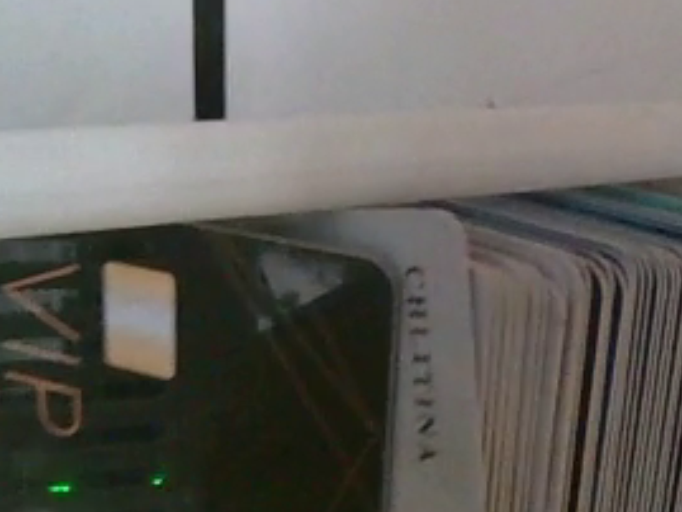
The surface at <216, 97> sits 13 cm from the camera.
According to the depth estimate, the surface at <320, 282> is 8 cm from the camera.
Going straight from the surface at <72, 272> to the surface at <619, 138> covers 6 cm.
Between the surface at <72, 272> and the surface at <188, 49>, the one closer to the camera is the surface at <72, 272>.
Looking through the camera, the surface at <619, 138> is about 10 cm away.
